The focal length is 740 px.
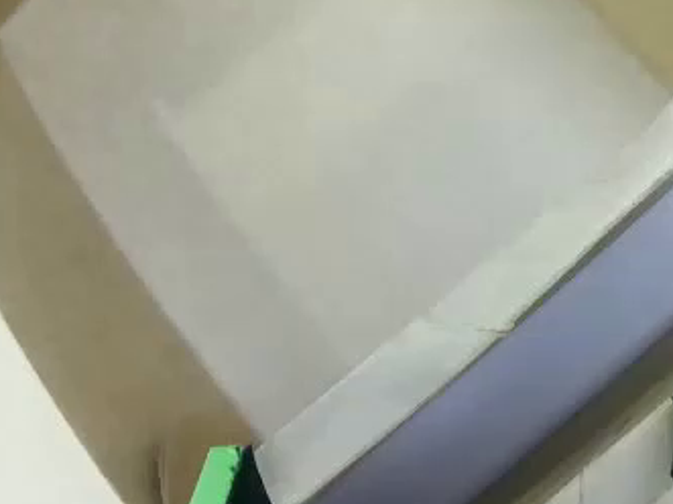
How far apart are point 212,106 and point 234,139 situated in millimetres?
16

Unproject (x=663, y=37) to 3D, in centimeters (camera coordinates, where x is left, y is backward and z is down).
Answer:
(-9.4, -19.3, -6.3)

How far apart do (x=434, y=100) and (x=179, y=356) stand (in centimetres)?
12.5

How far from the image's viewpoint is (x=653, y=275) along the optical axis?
8.72 inches

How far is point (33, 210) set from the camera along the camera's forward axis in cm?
24.3

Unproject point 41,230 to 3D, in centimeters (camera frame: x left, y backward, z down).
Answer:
(10.1, -23.9, -0.7)

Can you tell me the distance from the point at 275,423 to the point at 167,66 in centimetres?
13.9

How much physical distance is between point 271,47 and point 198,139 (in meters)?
0.043

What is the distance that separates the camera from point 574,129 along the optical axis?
0.757ft

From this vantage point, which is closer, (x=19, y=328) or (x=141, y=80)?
(x=19, y=328)

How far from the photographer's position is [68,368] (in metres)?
0.197

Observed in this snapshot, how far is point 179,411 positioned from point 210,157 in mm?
92

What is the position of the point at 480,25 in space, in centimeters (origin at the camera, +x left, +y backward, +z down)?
(-4.8, -24.1, -7.8)

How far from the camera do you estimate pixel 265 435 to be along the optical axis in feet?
0.837

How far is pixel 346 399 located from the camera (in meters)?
0.155

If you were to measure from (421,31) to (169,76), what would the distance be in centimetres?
9.7

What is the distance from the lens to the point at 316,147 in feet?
0.837

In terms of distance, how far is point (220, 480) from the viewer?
0.125 m

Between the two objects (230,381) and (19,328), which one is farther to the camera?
(230,381)

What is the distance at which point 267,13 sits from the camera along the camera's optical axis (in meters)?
0.263
